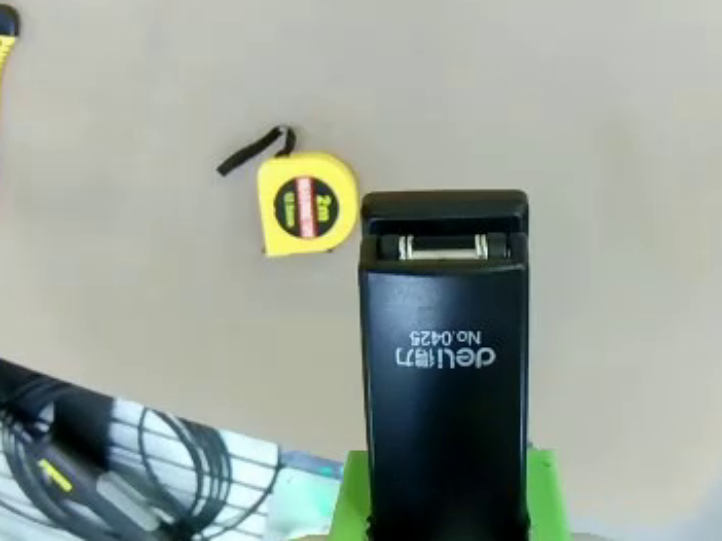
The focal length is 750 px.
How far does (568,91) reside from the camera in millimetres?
425

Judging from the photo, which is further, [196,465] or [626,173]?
[196,465]

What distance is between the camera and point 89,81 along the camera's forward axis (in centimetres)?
46.8

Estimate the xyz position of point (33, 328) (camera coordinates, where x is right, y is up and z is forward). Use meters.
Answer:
(-0.254, -0.044, 0.544)

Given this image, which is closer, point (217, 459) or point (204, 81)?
point (204, 81)

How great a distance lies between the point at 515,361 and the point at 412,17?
335 millimetres

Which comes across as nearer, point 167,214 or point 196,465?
point 167,214

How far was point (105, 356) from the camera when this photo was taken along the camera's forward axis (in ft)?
1.771

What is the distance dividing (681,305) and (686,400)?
0.072 metres

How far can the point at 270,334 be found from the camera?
1.677 ft

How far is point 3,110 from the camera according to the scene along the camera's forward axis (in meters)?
0.485

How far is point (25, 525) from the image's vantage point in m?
1.106

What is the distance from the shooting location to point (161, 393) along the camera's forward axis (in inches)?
21.36

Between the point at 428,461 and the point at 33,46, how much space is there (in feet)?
1.464

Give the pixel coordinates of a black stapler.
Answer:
[443,375]

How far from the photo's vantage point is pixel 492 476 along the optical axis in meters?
0.137

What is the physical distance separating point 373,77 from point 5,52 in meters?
0.258

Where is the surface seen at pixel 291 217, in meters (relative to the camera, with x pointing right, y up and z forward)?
(-0.045, 0.034, 0.477)
